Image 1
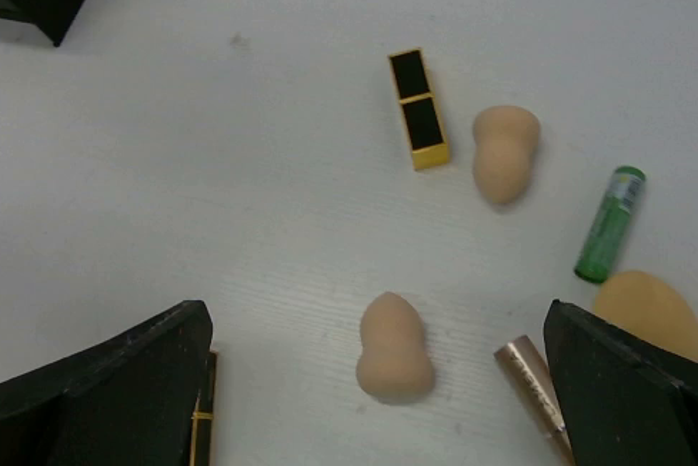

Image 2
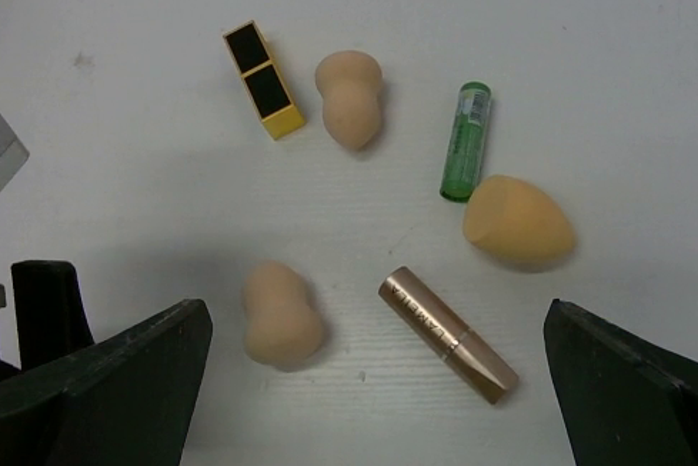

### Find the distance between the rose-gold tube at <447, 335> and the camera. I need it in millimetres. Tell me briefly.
268 millimeters.

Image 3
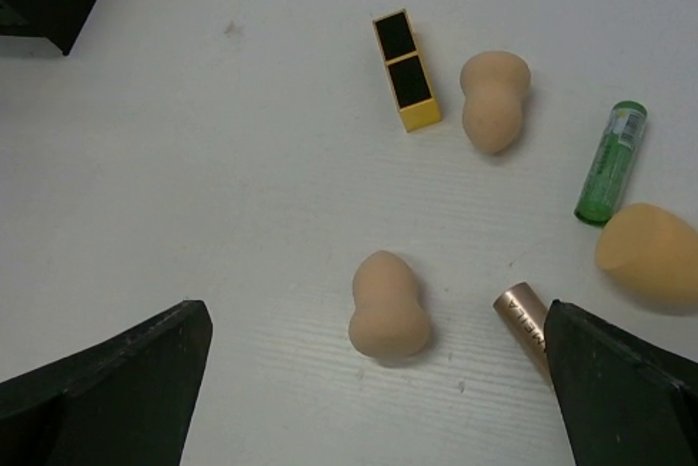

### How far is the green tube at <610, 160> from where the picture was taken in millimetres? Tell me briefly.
The depth is 282 millimeters.

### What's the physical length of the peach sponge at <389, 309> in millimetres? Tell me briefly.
It comes to about 54 millimeters.

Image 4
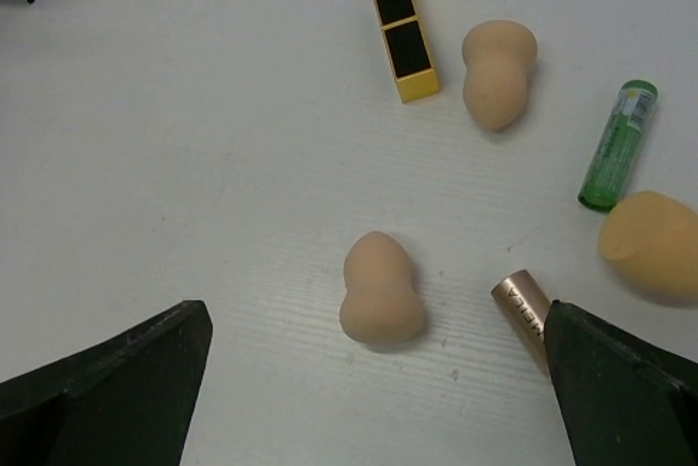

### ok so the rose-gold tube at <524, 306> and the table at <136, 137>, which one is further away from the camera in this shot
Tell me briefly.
The table is farther.

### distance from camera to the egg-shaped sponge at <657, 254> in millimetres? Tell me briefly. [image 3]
It's 241 millimeters away.

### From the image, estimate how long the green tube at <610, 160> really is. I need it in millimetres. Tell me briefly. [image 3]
I'd put the green tube at <610, 160> at 68 millimeters.

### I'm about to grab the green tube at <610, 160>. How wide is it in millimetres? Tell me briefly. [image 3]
I'd estimate 19 millimeters.

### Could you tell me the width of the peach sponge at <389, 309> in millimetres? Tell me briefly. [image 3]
34 millimeters, roughly.

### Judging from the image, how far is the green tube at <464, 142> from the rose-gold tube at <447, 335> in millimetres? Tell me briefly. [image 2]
Somewhere around 104 millimeters.

